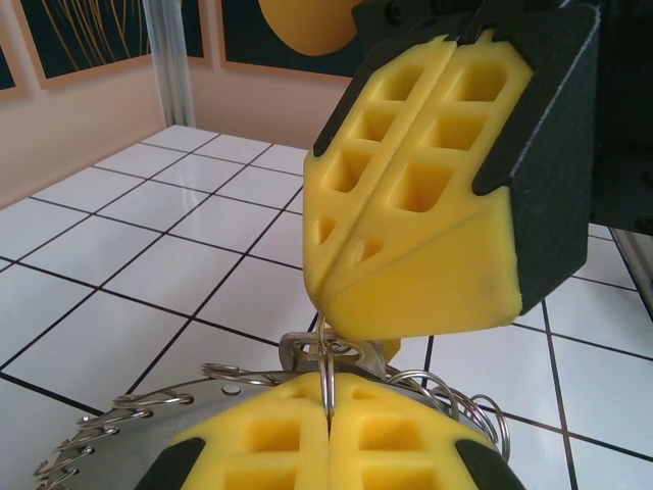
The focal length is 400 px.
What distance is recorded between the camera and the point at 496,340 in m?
0.348

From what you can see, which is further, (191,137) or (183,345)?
(191,137)

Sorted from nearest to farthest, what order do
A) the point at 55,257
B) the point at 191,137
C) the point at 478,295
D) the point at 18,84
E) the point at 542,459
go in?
the point at 478,295 → the point at 542,459 → the point at 55,257 → the point at 18,84 → the point at 191,137

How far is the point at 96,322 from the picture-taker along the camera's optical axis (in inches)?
13.34

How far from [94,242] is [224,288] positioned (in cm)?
16.4

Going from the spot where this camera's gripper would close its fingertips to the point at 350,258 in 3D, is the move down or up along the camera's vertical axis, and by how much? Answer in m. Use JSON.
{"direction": "up", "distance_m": 0.032}

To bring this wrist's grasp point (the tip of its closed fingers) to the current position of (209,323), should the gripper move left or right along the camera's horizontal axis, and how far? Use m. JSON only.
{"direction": "left", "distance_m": 0.100}

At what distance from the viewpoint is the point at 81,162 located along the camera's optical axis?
0.599 meters

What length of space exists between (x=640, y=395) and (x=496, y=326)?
1.070 feet

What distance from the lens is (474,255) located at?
0.231 feet

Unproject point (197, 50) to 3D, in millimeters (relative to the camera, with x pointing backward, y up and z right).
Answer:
(-698, 343, -221)

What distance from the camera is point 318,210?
8.7cm

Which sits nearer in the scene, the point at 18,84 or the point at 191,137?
the point at 18,84

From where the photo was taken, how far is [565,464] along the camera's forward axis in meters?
0.263

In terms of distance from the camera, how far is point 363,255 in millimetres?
78

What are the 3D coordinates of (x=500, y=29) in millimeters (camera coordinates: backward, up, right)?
(-81, 44, 36)

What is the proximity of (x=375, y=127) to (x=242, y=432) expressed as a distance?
69mm

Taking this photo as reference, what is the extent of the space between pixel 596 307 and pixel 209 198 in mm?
449

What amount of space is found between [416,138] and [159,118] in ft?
2.504

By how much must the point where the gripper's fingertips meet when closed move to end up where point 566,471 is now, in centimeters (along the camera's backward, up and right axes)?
(-16.6, -11.1, 15.6)

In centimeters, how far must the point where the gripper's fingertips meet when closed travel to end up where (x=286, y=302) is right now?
28.2

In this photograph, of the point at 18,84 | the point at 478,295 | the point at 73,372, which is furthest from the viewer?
the point at 18,84

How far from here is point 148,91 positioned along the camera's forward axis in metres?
0.699

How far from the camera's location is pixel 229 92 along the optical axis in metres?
0.720

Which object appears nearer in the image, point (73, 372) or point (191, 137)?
point (73, 372)

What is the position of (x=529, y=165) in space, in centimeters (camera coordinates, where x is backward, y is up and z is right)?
(-6.6, 1.3, 3.4)

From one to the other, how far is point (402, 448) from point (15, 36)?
2.054 feet
